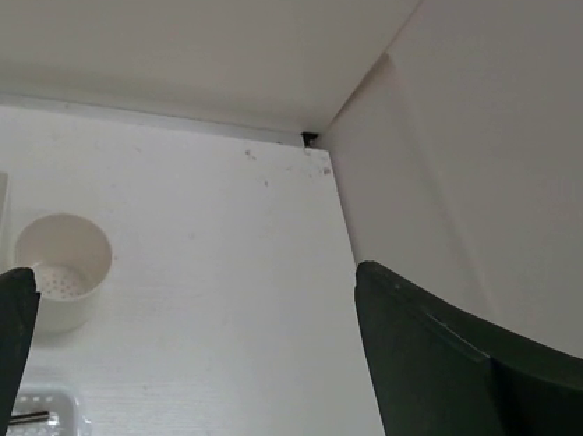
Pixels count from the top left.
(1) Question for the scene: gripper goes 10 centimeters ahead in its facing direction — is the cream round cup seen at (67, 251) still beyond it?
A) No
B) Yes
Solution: B
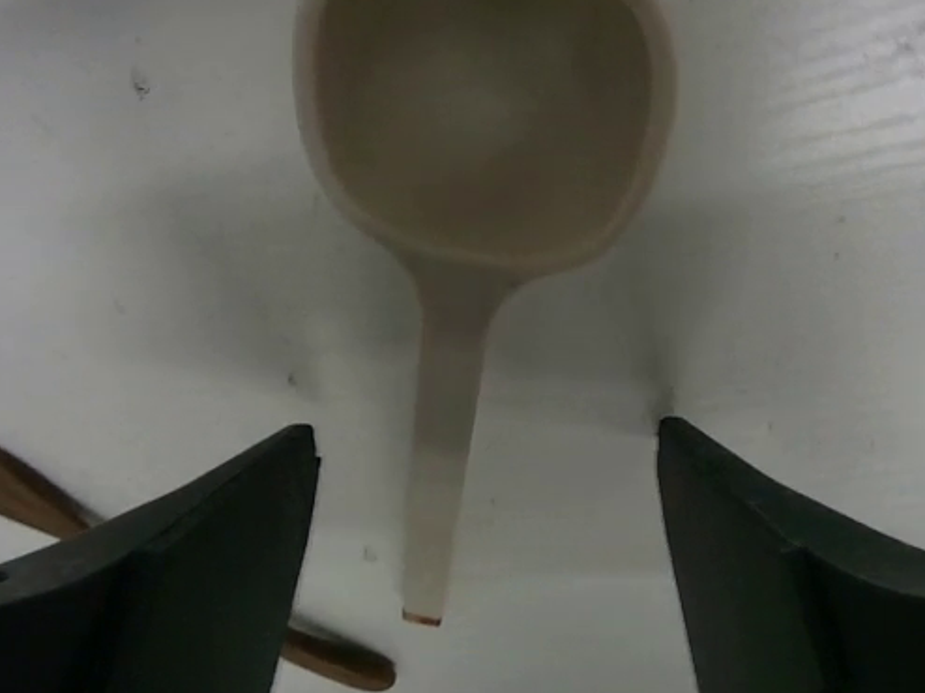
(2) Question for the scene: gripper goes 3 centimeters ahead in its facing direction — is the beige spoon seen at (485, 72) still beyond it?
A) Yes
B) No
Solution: B
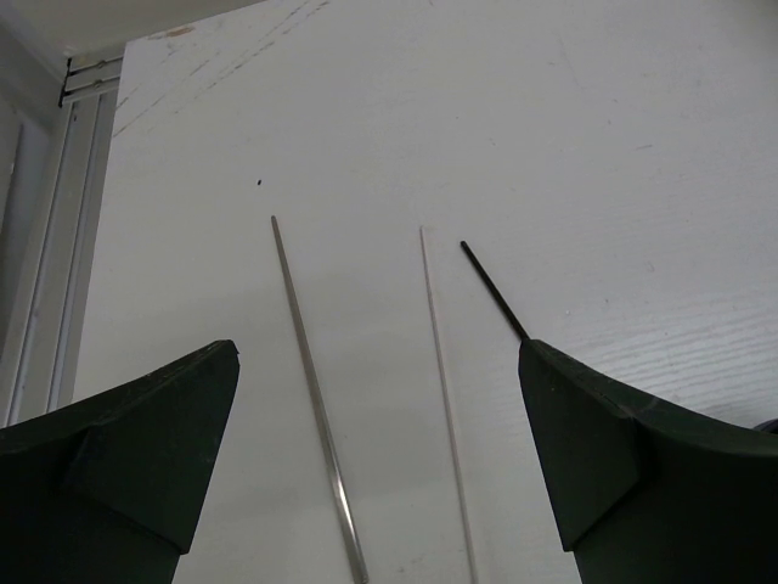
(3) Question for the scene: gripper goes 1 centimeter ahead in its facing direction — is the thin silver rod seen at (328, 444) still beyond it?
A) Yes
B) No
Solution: A
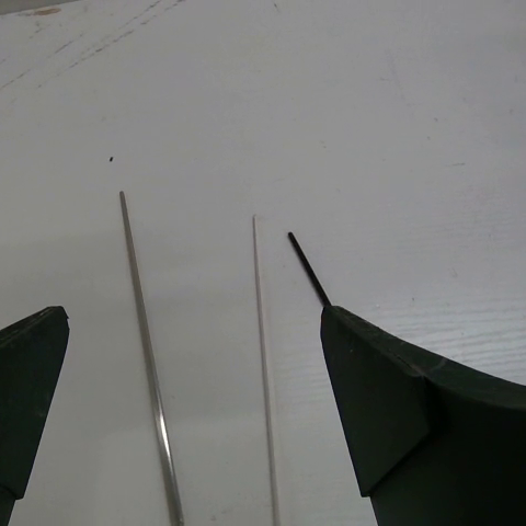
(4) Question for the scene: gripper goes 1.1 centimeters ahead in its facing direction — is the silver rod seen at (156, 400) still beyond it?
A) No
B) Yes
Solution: B
